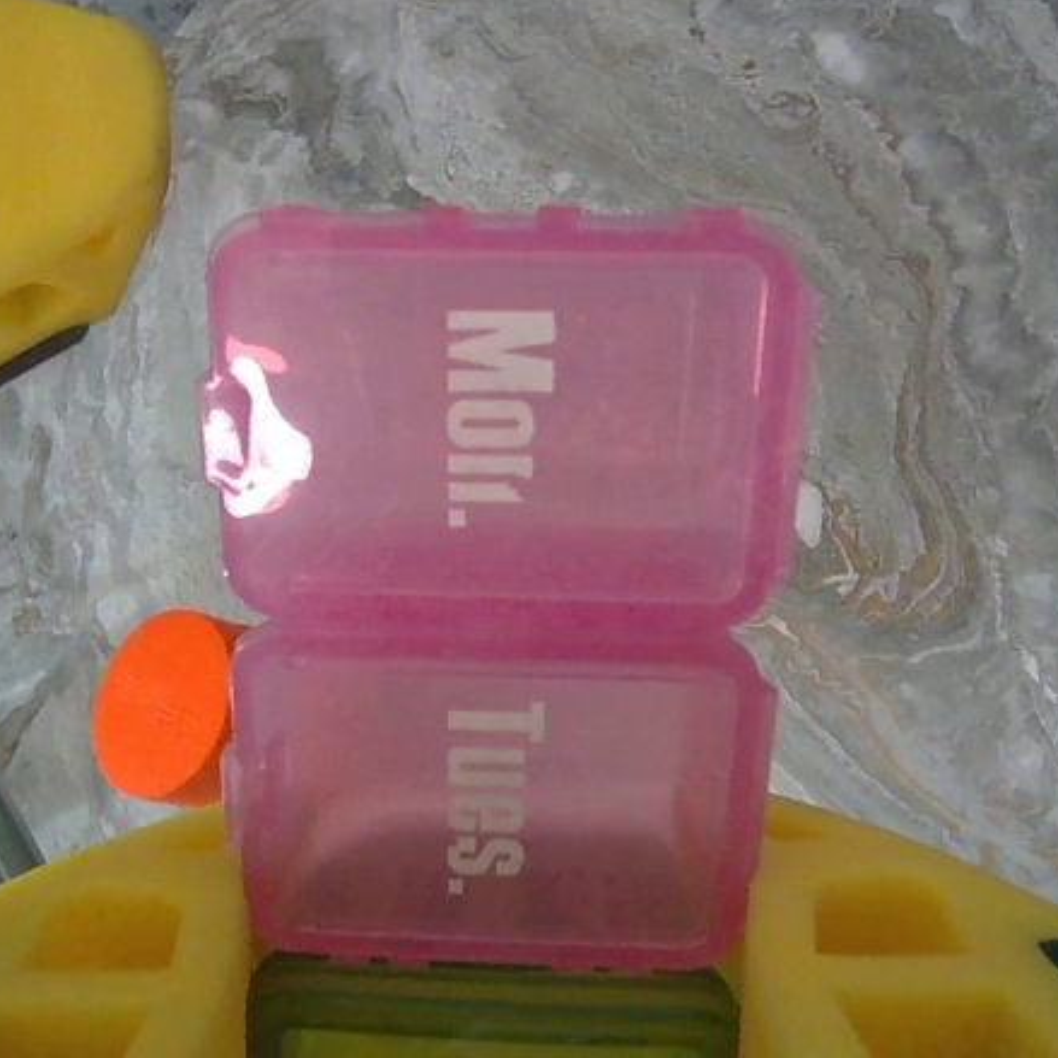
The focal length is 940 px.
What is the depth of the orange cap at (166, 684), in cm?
24.2
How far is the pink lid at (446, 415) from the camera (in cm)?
6.4
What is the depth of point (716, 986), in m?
0.07
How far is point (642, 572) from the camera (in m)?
0.07
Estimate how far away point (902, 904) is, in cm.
7.1
